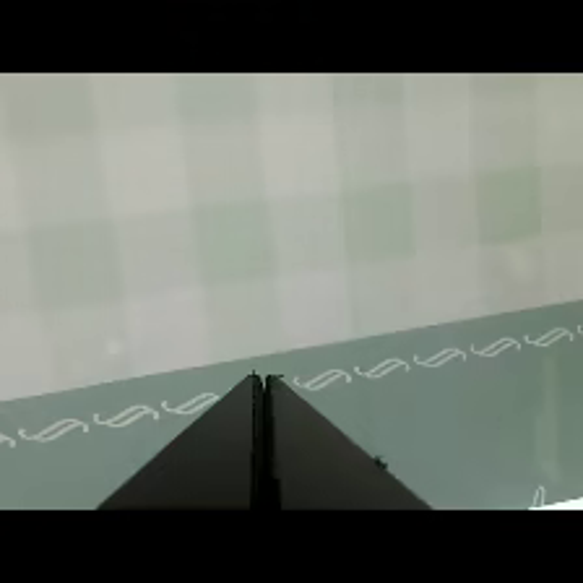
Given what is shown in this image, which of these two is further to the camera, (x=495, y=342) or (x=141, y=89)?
(x=495, y=342)

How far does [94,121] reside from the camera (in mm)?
290

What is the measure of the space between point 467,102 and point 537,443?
202 mm

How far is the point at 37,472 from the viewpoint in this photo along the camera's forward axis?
0.308 m

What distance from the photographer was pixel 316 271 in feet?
1.071

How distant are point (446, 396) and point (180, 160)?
196 millimetres

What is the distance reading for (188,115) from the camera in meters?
0.299

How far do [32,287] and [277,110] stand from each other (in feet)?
0.478

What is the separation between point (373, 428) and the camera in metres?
0.347

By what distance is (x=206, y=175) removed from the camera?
12.04 inches

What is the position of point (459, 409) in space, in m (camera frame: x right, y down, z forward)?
(0.107, 0.062, 0.358)

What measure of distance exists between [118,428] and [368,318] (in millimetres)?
142

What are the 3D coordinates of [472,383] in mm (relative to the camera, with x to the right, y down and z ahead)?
(115, 47, 358)

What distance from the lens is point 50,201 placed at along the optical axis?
0.291 meters

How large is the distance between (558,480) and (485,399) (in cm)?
7.4

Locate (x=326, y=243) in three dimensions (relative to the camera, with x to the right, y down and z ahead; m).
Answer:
(0.028, -0.030, 0.325)

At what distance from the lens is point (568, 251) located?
36.0 cm

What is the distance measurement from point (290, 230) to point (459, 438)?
157mm

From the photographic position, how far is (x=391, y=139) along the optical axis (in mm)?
325
